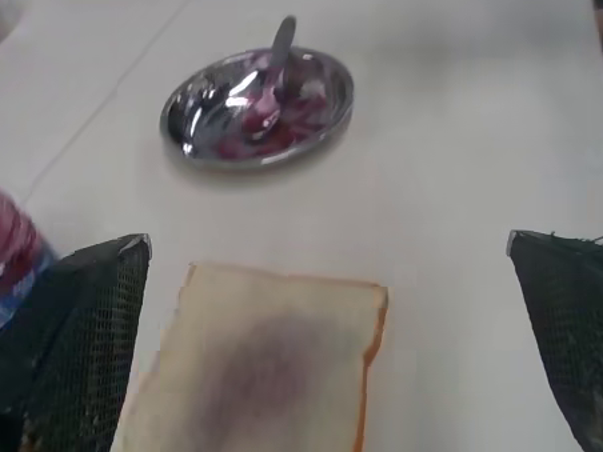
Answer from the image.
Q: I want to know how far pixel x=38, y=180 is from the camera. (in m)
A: 0.392 m
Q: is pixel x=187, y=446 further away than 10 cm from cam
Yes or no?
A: Yes
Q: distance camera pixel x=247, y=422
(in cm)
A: 22.8 cm
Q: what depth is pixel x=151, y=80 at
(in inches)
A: 18.1 in
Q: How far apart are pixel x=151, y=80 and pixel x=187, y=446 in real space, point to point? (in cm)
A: 33.3 cm
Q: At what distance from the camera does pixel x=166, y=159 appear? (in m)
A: 0.378 m
